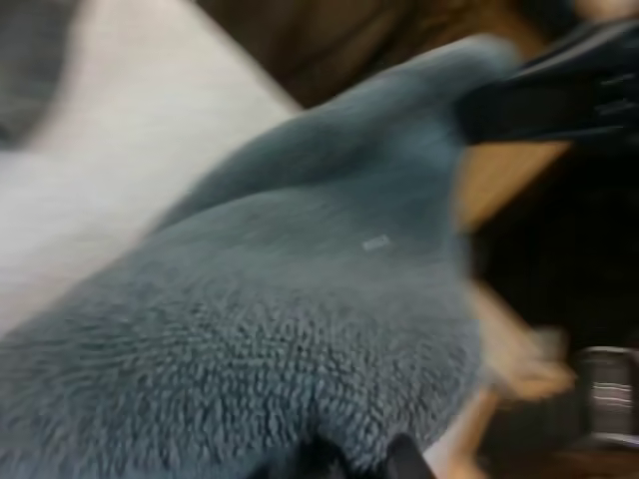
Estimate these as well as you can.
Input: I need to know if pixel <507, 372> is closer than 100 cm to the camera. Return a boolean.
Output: true
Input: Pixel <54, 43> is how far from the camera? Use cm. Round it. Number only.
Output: 45
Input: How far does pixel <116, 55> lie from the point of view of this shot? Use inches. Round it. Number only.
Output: 19
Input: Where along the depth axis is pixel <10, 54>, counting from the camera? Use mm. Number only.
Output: 423
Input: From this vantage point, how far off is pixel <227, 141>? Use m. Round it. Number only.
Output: 0.52
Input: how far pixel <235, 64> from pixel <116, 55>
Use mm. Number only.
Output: 113
